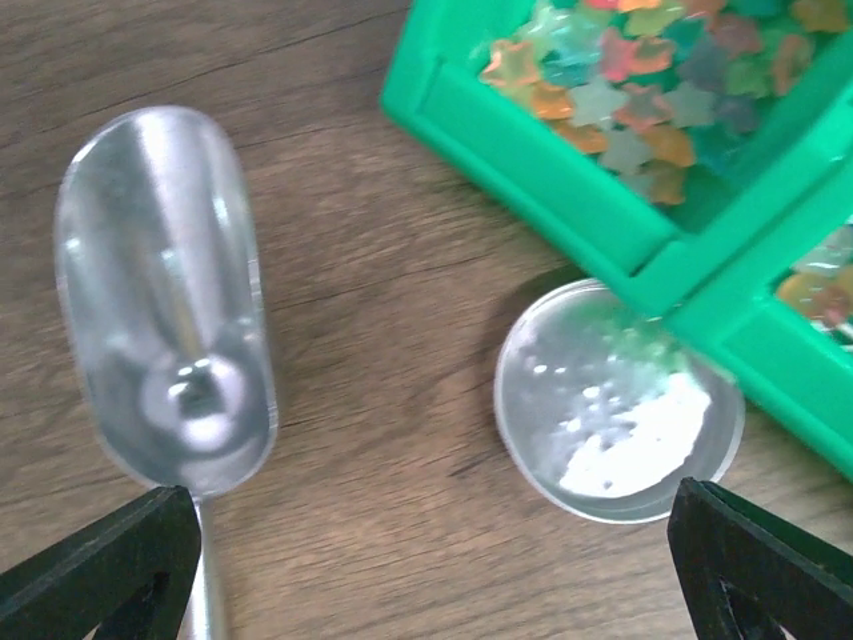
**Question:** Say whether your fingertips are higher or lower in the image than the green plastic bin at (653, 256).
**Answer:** Lower

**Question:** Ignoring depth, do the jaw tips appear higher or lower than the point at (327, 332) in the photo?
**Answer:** Lower

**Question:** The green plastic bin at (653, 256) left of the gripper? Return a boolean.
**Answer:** False

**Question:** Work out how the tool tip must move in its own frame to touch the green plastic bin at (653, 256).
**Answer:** Right: 6.6 cm, up: 2.4 cm and forward: 7.9 cm

